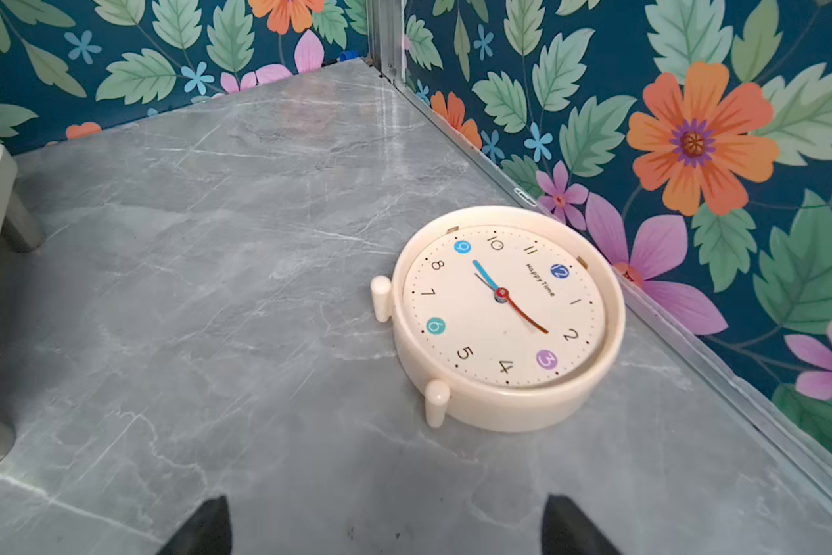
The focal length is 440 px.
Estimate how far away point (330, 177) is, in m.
0.371
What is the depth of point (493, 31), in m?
0.393
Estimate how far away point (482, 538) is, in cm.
19.9
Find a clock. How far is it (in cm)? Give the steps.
Pixel: (499, 298)
Endpoints: (454, 211), (557, 421)
Span in pixels = sqrt((557 - 454)^2 + (421 - 211)^2) = 234 px
Physical span ≈ 12.7 cm
Depth = focal length * physical span / span in pixels = 440 * 12.7 / 234 = 23.9 cm
